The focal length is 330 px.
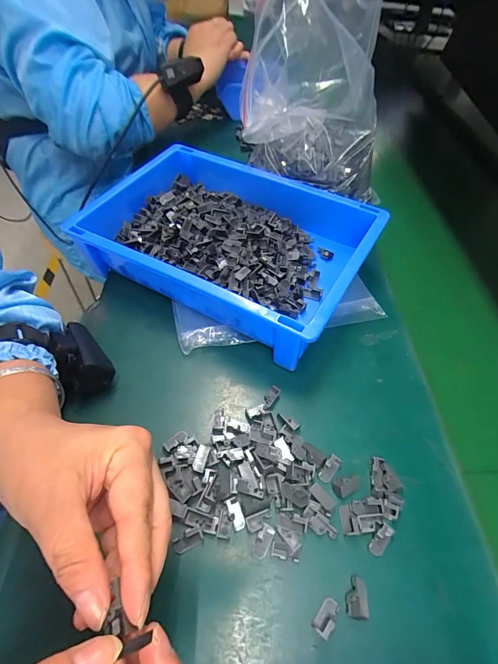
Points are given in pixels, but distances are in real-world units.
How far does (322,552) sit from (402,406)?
0.486 ft

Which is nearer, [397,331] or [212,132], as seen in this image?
[397,331]

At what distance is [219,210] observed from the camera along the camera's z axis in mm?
410

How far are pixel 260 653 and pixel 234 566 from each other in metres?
0.05

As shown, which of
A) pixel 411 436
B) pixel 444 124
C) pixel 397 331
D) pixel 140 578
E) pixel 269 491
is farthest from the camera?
pixel 444 124

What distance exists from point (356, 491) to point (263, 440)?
8.3 cm

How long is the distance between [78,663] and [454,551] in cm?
25.2

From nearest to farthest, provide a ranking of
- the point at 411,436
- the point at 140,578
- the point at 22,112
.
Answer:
the point at 140,578 < the point at 411,436 < the point at 22,112

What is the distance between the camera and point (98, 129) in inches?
18.64

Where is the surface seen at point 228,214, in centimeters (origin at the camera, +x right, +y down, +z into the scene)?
(-2.5, -14.4, 40.8)

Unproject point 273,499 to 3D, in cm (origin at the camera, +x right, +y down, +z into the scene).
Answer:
(1.9, 12.9, 25.6)

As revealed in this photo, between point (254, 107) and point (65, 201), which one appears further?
point (65, 201)

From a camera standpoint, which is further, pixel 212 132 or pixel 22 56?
pixel 212 132

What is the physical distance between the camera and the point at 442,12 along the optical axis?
4.051 ft

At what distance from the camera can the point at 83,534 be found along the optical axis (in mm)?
152

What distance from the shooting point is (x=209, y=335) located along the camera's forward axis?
1.149ft

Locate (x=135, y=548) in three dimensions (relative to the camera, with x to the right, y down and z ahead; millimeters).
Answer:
(-52, 99, 153)

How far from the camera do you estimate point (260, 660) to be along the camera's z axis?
0.689 ft

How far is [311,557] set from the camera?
0.24 m

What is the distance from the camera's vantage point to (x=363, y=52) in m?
0.36

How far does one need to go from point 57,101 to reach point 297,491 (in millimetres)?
560

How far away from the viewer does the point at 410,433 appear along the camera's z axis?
0.30 metres

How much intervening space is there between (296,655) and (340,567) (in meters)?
0.06
